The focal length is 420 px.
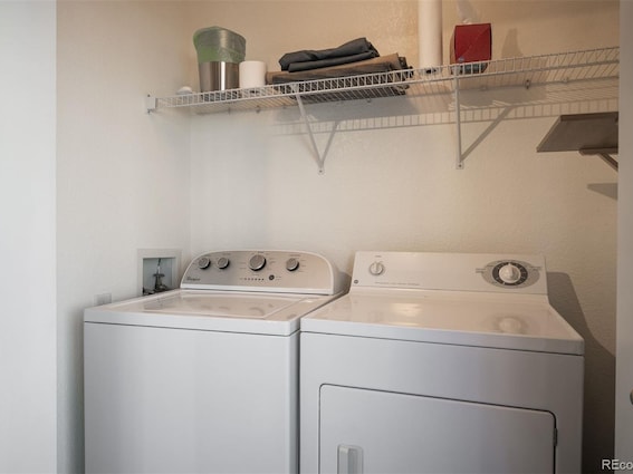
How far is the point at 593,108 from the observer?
5.13 ft

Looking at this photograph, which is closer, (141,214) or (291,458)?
(291,458)

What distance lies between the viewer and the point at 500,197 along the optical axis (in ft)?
5.50

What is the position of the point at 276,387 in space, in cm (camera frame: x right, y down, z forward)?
(-11, 40, 110)

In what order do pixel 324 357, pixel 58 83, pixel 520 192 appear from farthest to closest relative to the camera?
1. pixel 520 192
2. pixel 58 83
3. pixel 324 357

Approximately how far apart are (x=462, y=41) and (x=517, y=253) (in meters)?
0.81

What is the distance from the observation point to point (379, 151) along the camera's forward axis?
184 cm

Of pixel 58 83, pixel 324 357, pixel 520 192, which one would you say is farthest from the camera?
pixel 520 192

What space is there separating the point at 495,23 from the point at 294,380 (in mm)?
1573

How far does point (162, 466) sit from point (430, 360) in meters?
0.85

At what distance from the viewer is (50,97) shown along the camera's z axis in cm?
115

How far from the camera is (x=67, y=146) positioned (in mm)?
1378

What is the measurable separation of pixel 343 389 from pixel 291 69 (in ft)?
3.90

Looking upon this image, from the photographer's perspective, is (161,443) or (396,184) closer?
(161,443)

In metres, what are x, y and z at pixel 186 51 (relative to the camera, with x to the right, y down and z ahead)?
(-0.64, -0.92, 2.07)

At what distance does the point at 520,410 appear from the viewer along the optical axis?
0.95m

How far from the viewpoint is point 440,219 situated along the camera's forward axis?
1.75 meters

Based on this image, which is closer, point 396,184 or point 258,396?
point 258,396

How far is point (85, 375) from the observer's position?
1.32m

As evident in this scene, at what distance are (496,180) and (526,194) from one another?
0.41 ft

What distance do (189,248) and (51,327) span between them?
94 cm

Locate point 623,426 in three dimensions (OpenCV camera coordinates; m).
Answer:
(0.59, 0.37, 0.80)

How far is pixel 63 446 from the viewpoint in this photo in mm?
1373
